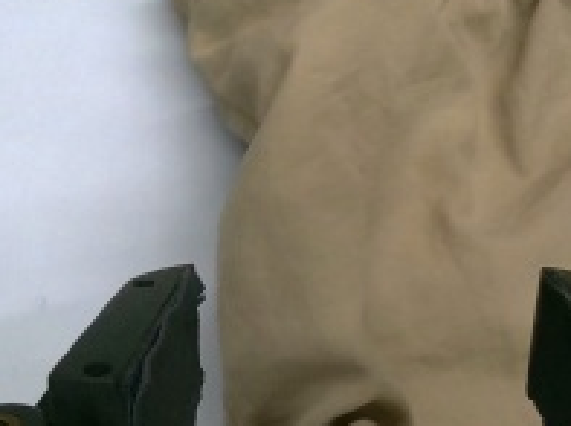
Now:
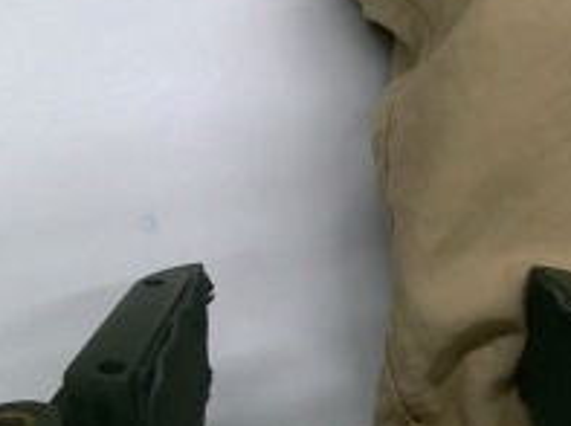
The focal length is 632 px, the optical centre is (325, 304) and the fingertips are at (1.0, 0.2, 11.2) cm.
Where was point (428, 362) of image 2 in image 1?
[255, 405]
